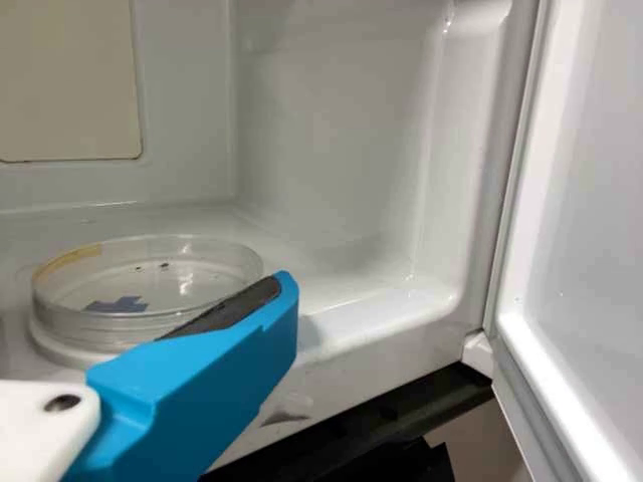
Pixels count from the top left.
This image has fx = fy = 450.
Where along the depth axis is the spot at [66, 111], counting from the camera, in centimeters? About 34.1cm from the camera.
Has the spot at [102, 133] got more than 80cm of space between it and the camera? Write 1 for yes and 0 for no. 0
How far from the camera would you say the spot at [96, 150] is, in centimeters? I'd say 35.9cm.
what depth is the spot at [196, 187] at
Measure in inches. Estimated at 15.8in.
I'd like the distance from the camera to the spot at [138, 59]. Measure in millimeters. It's roughly 348mm from the lens.
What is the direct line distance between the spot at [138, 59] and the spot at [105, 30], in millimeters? 28mm or so.
